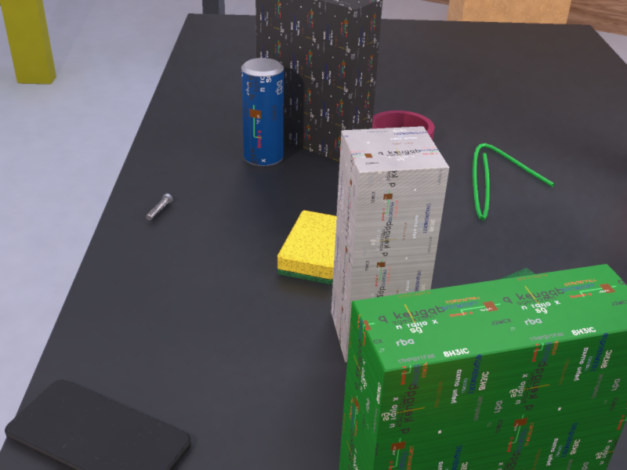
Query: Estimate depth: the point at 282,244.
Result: 0.833 metres.
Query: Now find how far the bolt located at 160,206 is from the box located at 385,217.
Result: 0.371 metres.
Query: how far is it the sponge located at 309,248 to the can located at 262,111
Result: 0.230 metres.
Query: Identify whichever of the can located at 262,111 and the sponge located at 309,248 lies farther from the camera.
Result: The can.
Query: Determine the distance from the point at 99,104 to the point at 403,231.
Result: 2.502 metres.
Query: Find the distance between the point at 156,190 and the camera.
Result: 0.920 metres.
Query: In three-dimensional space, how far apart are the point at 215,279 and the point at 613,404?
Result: 0.438 metres.
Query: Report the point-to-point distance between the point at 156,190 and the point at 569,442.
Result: 0.610 metres.
